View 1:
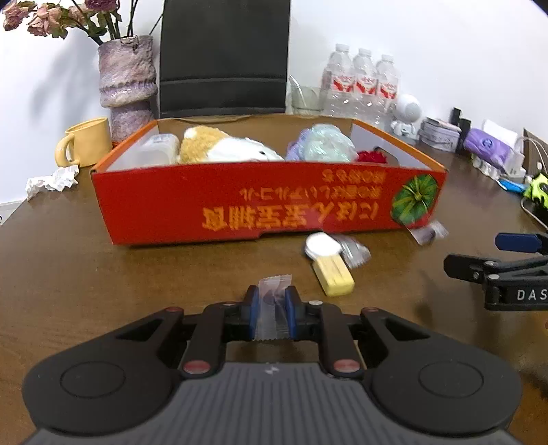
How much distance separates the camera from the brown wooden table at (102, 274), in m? ~0.181m
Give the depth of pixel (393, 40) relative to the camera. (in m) ~0.478m
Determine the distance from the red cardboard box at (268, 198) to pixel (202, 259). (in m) ~0.073m
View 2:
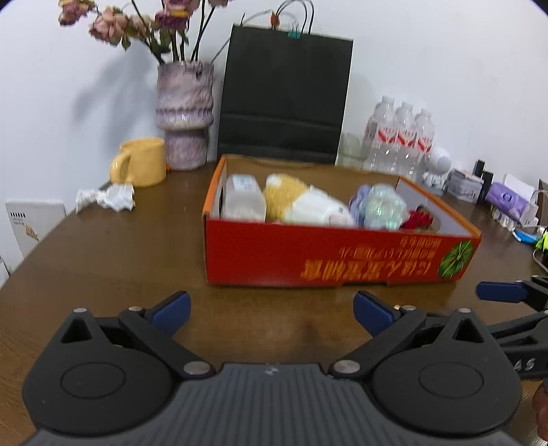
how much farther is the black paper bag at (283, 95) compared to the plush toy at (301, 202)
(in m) ~0.171m
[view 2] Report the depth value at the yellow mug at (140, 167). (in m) ~0.418m
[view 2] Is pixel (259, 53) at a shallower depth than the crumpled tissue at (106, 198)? No
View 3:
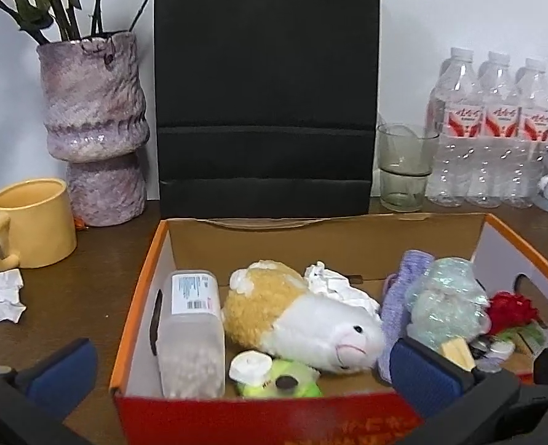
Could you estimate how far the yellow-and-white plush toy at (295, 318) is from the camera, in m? ~0.304m
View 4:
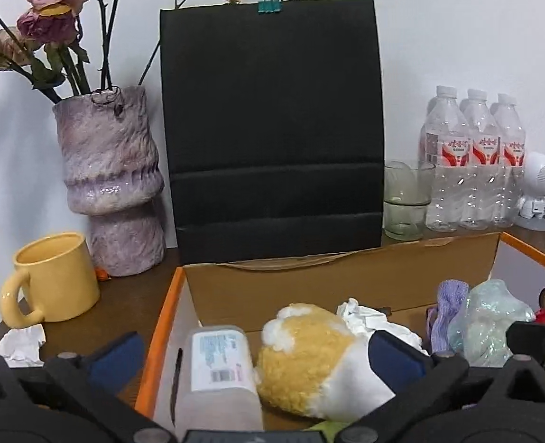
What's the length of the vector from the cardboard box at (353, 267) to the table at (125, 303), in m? ~0.255m
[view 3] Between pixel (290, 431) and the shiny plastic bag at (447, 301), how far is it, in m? ~0.163m
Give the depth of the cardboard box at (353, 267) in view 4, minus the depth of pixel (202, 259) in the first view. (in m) 0.100m
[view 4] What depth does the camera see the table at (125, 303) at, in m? ~0.374m
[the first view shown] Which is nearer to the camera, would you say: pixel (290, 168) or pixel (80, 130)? Pixel (290, 168)
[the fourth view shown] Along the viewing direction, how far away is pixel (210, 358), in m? ~0.180m
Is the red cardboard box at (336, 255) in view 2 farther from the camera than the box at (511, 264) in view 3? No
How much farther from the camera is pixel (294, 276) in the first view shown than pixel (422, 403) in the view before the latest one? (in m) 0.080m
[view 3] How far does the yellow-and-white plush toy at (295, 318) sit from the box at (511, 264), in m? ~0.229m
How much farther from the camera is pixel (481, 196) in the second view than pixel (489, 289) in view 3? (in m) 0.198m
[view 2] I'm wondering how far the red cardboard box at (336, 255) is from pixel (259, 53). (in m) ~0.431m
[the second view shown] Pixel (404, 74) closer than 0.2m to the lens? No
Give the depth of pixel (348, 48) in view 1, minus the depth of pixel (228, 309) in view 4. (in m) 0.165m
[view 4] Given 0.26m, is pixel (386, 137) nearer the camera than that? No
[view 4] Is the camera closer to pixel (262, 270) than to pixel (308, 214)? Yes
